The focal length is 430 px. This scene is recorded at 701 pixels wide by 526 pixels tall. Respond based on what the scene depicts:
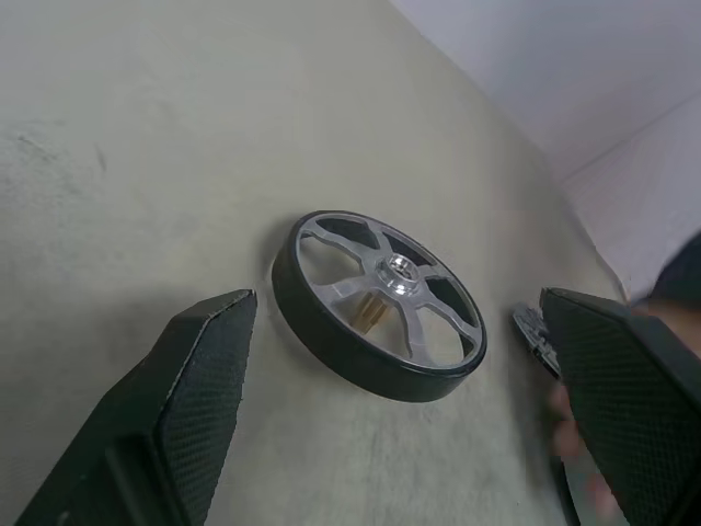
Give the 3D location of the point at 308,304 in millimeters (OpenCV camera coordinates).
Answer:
(-13, 11, 127)

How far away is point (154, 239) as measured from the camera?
0.417ft

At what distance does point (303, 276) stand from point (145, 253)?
4.6 centimetres

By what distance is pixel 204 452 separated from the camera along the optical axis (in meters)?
0.07

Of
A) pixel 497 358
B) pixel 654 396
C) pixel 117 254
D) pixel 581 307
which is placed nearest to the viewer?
pixel 654 396

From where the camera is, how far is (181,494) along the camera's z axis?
6.2 centimetres

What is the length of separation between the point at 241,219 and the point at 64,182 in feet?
0.18

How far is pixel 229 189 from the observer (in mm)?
159

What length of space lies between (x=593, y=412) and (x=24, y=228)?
131 millimetres

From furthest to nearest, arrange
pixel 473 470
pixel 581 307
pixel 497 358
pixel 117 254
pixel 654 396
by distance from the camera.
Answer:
pixel 497 358 → pixel 473 470 → pixel 117 254 → pixel 581 307 → pixel 654 396

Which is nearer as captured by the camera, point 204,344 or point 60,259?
point 204,344

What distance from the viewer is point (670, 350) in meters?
0.07

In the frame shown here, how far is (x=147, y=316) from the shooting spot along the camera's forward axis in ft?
0.37

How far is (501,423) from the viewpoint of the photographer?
19.9 cm

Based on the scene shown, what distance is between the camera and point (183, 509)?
0.208 feet

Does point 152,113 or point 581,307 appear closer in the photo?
point 581,307

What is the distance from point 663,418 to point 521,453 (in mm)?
155

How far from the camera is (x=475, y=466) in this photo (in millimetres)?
169

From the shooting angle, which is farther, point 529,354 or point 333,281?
point 529,354

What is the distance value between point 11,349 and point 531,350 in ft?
0.80

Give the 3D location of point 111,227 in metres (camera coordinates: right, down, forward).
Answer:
(-0.067, -0.011, 0.120)

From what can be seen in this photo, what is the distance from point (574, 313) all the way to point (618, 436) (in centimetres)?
2.4

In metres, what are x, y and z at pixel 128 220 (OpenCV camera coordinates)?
(-0.065, -0.013, 0.125)
